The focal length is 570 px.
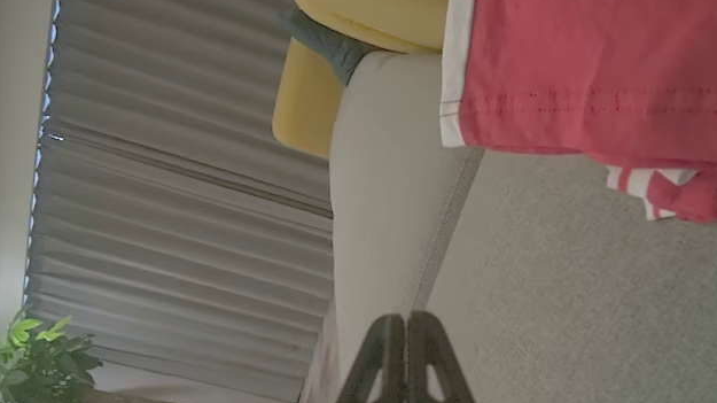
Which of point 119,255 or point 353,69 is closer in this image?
point 353,69

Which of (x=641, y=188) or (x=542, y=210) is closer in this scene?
(x=641, y=188)

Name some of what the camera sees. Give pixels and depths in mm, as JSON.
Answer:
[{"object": "garment", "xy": [675, 0], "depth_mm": 147}]

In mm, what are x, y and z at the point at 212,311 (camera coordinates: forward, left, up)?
(4194, 1073, -818)

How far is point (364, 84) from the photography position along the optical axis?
1.912 metres

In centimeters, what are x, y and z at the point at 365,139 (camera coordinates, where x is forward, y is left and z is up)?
(140.5, -1.9, 14.6)

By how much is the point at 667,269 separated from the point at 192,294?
4.236m

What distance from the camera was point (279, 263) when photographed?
162.76 inches

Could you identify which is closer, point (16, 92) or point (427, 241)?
point (427, 241)

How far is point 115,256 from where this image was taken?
13.340ft

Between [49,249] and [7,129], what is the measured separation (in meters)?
0.825

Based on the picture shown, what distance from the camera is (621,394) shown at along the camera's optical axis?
0.183m

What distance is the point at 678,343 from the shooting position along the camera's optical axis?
0.167 meters

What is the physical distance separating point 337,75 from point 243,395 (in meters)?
2.770

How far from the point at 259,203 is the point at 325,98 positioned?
131.7 cm

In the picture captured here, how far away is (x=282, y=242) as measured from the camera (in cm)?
409.6

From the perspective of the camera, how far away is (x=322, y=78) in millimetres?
2863

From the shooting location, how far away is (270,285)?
4169mm
